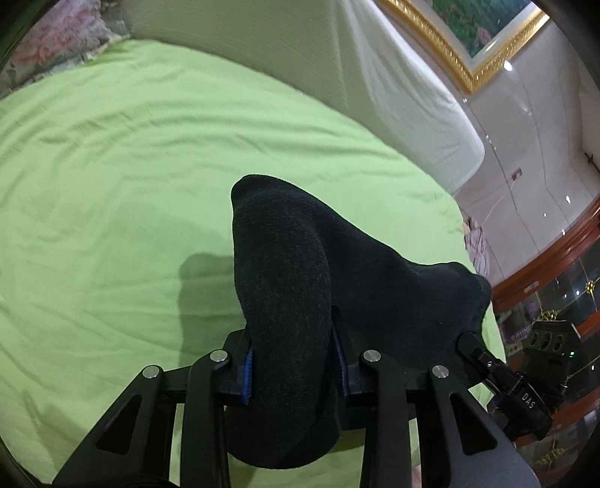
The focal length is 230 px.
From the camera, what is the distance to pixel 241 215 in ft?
0.389

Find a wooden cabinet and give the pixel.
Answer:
(555, 270)

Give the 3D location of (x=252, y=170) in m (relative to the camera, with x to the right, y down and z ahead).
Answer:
(-0.053, -0.102, 0.275)

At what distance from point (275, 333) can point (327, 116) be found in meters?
0.503

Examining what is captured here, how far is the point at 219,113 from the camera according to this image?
0.285m

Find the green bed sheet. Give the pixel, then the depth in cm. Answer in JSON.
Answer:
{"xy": [113, 180], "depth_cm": 16.2}

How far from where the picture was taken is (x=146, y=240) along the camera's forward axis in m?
0.164

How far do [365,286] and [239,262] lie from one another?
0.077 m

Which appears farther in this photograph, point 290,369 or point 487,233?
point 487,233

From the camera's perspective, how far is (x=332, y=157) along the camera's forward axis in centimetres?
40.2

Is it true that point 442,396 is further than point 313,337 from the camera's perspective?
No

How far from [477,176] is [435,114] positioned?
0.833 meters

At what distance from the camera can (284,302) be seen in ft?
0.309

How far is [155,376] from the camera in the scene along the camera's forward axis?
0.201ft

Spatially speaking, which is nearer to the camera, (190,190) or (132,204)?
(132,204)

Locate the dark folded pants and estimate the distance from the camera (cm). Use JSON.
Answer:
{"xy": [296, 285], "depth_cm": 9.8}

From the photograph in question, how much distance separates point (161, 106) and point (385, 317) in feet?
1.156

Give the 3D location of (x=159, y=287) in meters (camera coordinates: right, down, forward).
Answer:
(-0.105, 0.027, 0.154)

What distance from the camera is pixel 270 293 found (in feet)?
0.315

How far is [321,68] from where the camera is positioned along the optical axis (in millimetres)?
393
